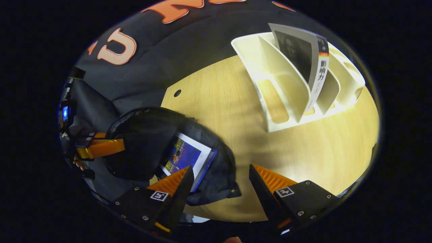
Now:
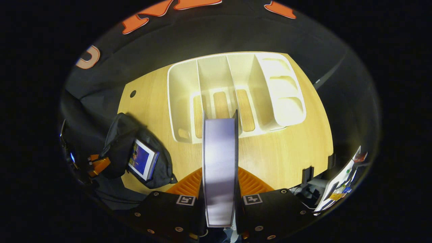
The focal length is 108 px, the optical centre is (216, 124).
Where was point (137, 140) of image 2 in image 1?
[181, 134]
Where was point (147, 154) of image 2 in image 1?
[198, 152]
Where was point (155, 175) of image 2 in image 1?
[205, 185]
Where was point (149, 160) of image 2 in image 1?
[199, 162]
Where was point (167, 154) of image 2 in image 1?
[229, 153]
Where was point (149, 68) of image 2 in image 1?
[194, 66]
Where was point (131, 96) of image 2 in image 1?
[175, 96]
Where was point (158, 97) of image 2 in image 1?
[211, 89]
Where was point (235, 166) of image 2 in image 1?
moved
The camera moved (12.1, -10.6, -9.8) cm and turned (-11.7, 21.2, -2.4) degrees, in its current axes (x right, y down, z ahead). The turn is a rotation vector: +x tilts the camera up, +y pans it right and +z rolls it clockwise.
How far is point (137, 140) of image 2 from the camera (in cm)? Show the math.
Match in image 1: (181, 134)
Lens distortion: too large to triangulate
Estimated depth ≈ 37.0 cm
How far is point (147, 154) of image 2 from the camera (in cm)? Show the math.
Match in image 1: (198, 152)
Lens distortion: too large to triangulate
Estimated depth ≈ 35.1 cm
